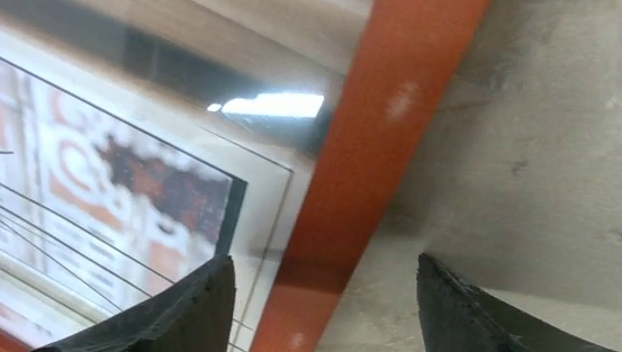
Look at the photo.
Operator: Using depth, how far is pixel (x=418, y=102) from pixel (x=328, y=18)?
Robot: approximately 1.1 inches
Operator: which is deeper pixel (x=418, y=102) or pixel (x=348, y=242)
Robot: pixel (x=348, y=242)
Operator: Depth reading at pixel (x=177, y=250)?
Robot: approximately 7.0 inches
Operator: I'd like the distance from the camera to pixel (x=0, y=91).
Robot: approximately 6.8 inches
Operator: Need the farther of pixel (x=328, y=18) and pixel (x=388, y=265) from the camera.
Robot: pixel (x=388, y=265)
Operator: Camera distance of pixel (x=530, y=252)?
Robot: approximately 5.2 inches
